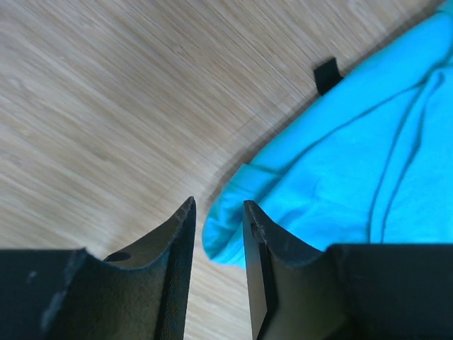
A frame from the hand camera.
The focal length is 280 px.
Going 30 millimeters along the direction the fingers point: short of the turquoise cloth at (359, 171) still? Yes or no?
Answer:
yes
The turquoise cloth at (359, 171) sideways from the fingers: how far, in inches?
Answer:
right 3.9 inches
